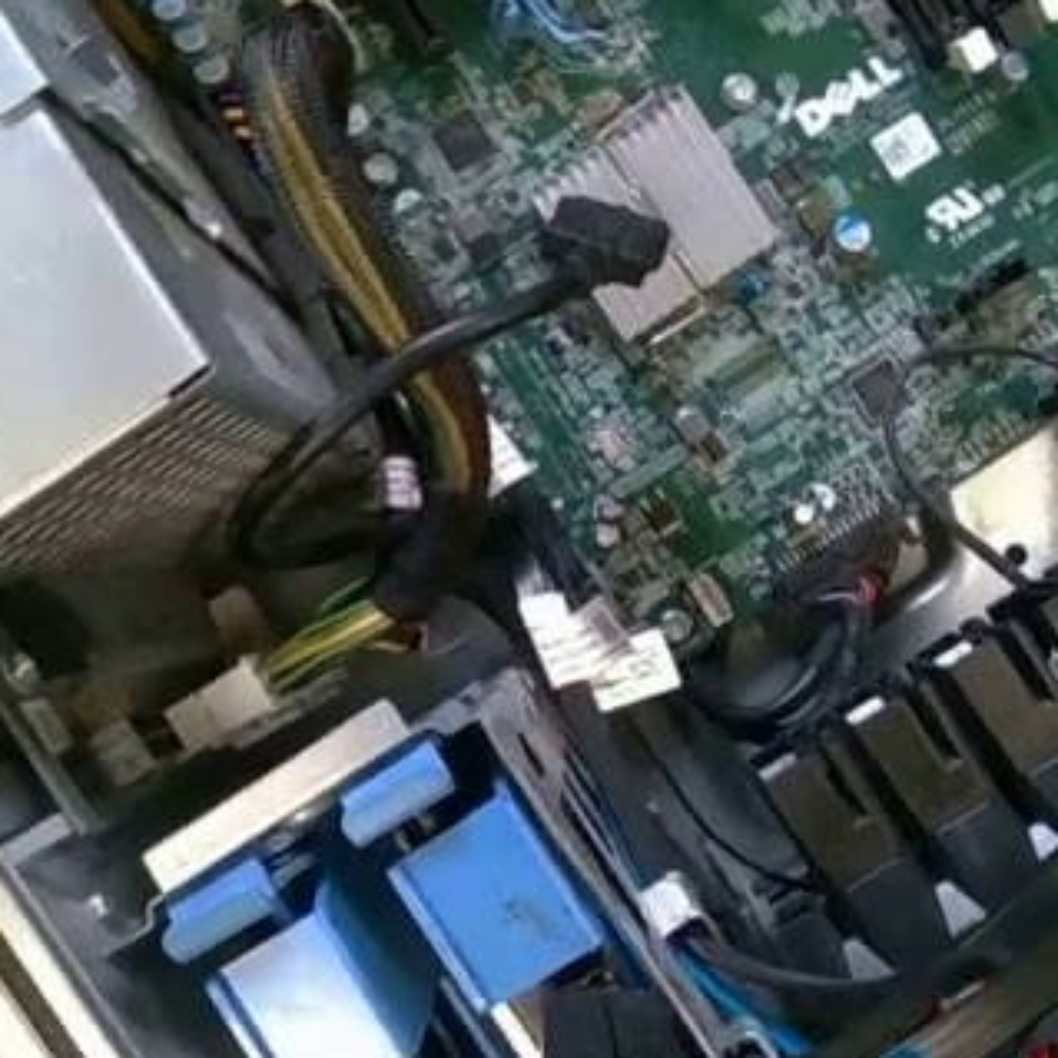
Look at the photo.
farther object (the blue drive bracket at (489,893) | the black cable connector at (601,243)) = The black cable connector
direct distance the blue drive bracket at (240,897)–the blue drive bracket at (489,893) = 4 cm
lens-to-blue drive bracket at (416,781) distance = 19 cm
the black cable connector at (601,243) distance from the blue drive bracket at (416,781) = 13 cm
